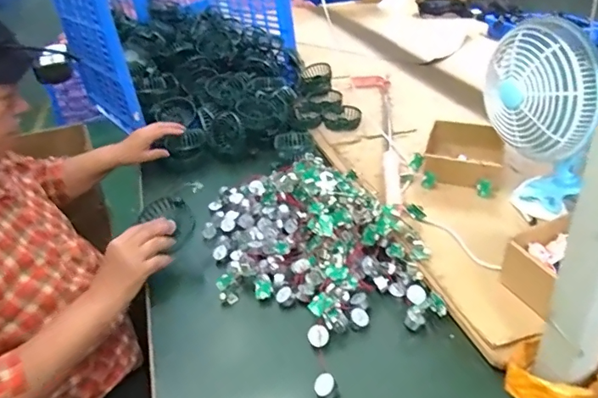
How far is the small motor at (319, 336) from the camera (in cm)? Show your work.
Edge pixels: (318, 323), (318, 349)
Actual size ~ 3.2 cm
Size in the image = 349 - 323 = 26 px
Focal length ~ 470 px
Depth = focal length * actual size / size in the image = 470 * 3.2 / 26 = 57.8 cm
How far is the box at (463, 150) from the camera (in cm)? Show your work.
Edge pixels: (424, 155), (503, 155)
Actual size ~ 15.1 cm
Size in the image = 503 - 424 = 79 px
Depth = focal length * actual size / size in the image = 470 * 15.1 / 79 = 89.8 cm
